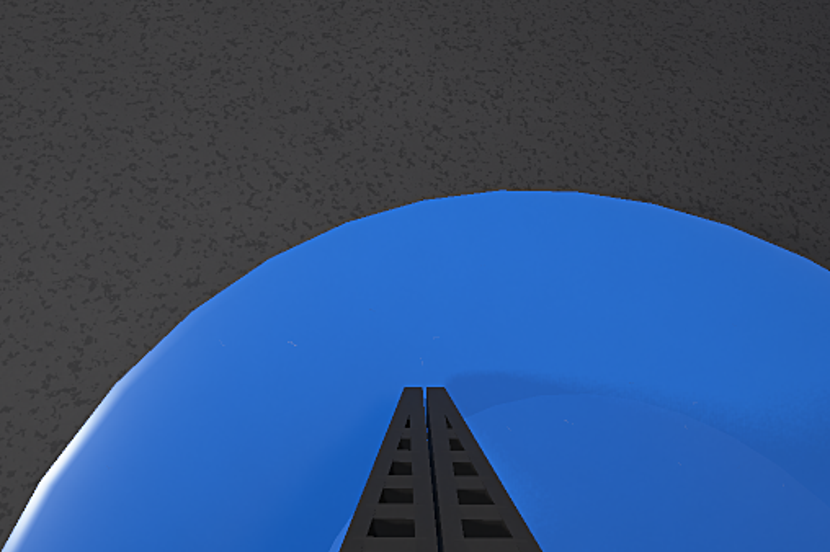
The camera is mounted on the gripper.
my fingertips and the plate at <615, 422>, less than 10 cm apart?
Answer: Yes
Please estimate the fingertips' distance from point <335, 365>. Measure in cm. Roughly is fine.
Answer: About 2 cm
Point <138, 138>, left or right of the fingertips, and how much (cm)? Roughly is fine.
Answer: 8 cm left
